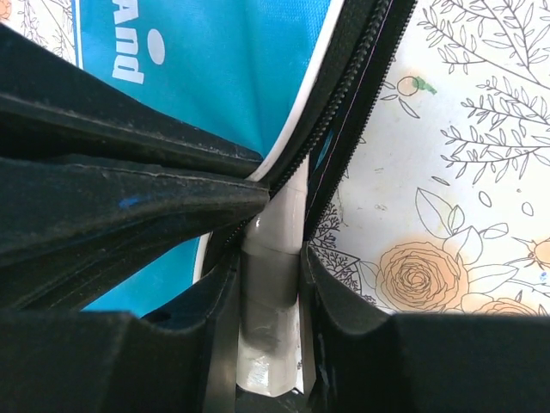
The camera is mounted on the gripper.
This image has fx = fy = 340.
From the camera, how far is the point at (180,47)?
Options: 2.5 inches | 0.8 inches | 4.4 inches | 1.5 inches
4.4 inches
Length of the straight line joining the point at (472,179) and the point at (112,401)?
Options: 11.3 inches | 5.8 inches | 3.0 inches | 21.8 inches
5.8 inches
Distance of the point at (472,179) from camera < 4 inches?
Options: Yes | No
No
